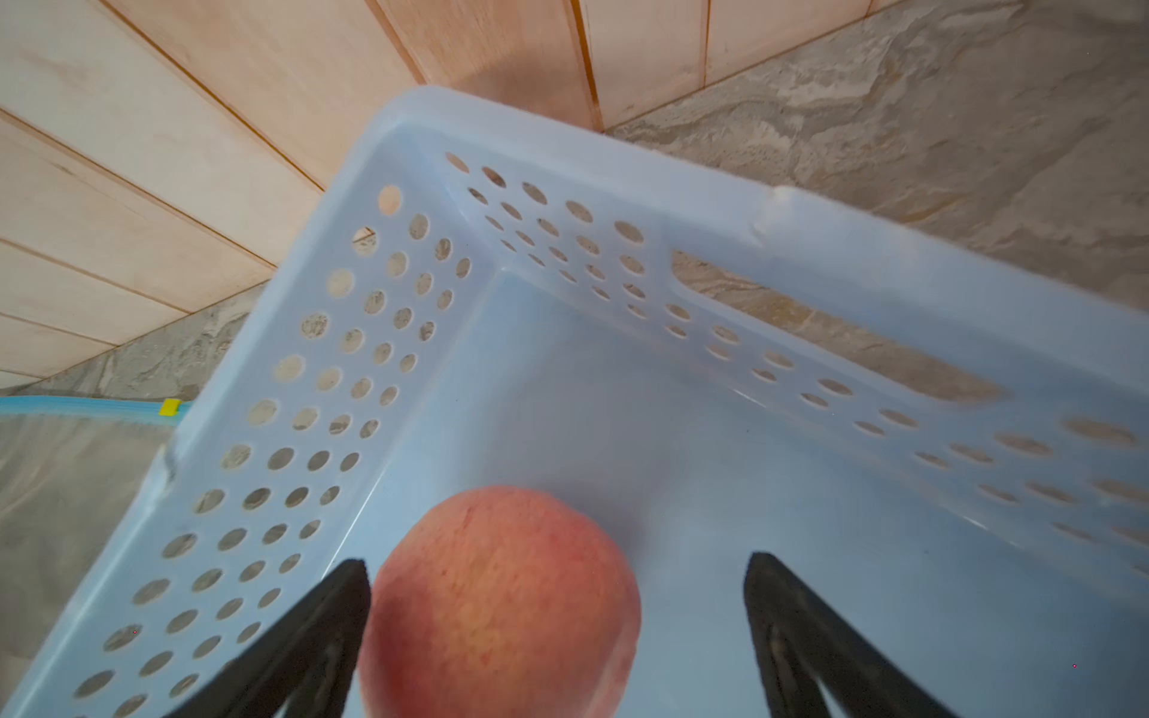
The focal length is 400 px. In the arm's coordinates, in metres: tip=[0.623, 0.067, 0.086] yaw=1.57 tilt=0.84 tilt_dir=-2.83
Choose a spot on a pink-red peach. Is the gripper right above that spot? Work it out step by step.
Pink-red peach: at (504, 621)
Where the gripper would land: (554, 582)
Gap right in the picture ≈ -0.007 m
Gap up in the picture ≈ -0.006 m
Picture right, in the arm's axes = (cos(yaw), sin(yaw)) = (cos(1.57), sin(1.57)) = (0.001, 1.000)
Picture up, in the arm's axes = (-sin(yaw), cos(yaw)) = (-1.000, 0.001)
Move = gap right × picture right + gap up × picture up = -0.007 × (0.001, 1.000) + (-0.006) × (-1.000, 0.001) = (0.006, -0.007) m
New position = tip + move = (0.623, 0.067) + (0.006, -0.007) = (0.629, 0.060) m
Length of the move = √(0.006² + (-0.007)²) = 0.009 m
Lined up (within 0.02 m)? 0.009 < 0.02, so yes
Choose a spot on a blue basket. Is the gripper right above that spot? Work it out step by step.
Blue basket: at (456, 350)
Where the gripper would land: (554, 582)
Gap right in the picture ≈ -0.060 m
Gap up in the picture ≈ 0.075 m
Picture right, in the arm's axes = (cos(yaw), sin(yaw)) = (cos(1.57), sin(1.57)) = (0.001, 1.000)
Picture up, in the arm's axes = (-sin(yaw), cos(yaw)) = (-1.000, 0.001)
Move = gap right × picture right + gap up × picture up = -0.060 × (0.001, 1.000) + 0.075 × (-1.000, 0.001) = (-0.075, -0.060) m
New position = tip + move = (0.623, 0.067) + (-0.075, -0.060) = (0.548, 0.007) m
Length of the move = √((-0.075)² + (-0.060)²) = 0.096 m
Lined up (within 0.02 m)? 0.096 ≥ 0.02, so no
